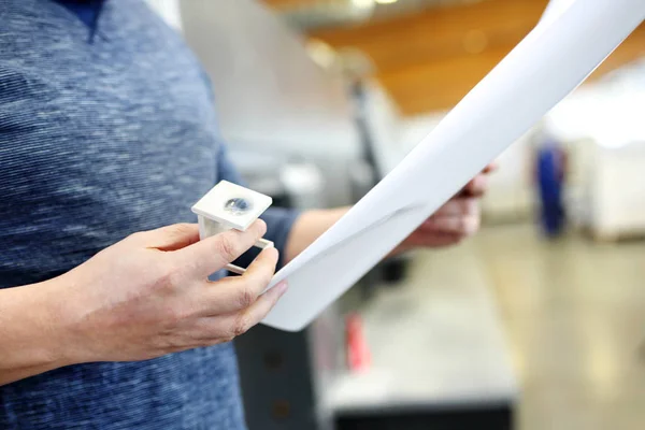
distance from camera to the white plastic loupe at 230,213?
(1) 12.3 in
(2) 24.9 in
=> (2) 24.9 in
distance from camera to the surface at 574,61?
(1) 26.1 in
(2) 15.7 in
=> (1) 26.1 in
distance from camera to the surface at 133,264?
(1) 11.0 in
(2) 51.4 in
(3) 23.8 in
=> (3) 23.8 in
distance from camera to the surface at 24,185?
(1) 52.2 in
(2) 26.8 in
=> (2) 26.8 in
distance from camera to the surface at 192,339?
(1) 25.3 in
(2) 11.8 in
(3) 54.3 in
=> (1) 25.3 in
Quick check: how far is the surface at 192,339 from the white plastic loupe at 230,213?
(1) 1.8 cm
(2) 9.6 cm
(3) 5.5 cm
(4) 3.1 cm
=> (2) 9.6 cm
